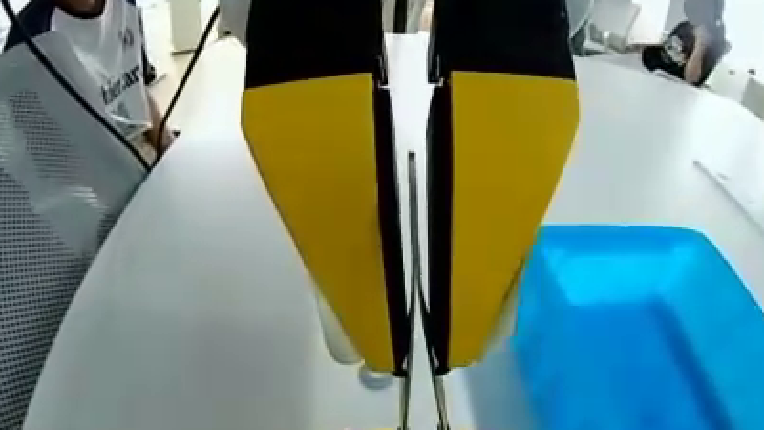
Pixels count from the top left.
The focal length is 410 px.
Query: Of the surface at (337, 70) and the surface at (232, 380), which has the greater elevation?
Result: The surface at (337, 70).
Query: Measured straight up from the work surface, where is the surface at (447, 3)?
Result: ~14.8 centimeters.
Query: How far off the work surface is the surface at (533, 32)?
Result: ~14.6 centimeters.
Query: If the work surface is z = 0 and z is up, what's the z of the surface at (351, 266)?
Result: ~11.4 centimeters.
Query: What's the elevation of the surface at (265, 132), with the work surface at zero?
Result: ~13.1 centimeters.
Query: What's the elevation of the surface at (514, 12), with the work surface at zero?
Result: ~14.8 centimeters.
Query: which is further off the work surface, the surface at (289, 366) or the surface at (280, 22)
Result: The surface at (280, 22).
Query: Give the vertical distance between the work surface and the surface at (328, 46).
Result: ~14.1 centimeters.
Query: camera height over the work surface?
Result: ~15.5 centimeters.
